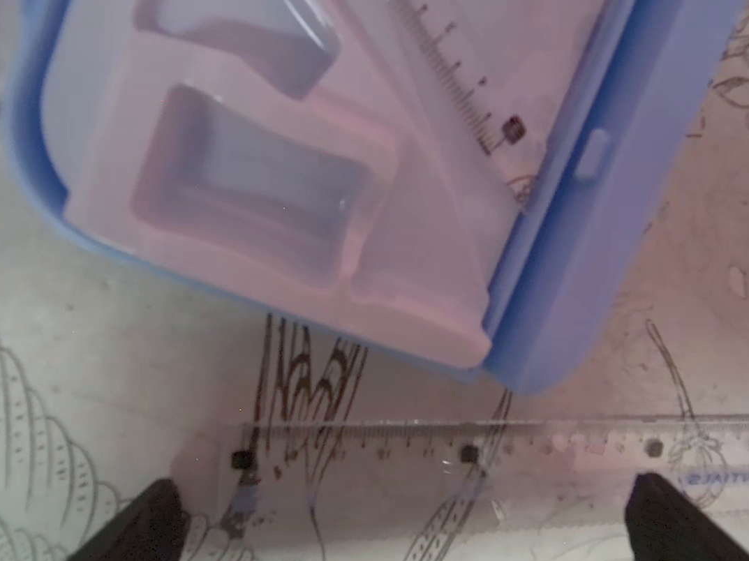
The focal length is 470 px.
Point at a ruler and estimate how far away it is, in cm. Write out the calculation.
Pixel: (545, 474)
Edges: (520, 422), (522, 527)
Apparent size = sqrt((522 - 520)^2 + (527 - 422)^2) = 105 px
Real size ≈ 2.7 cm
Distance from the camera = focal length * real size / apparent size = 470 * 2.7 / 105 = 12.1 cm
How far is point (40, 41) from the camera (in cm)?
6.8
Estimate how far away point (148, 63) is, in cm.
6.4
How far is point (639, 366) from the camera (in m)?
0.117
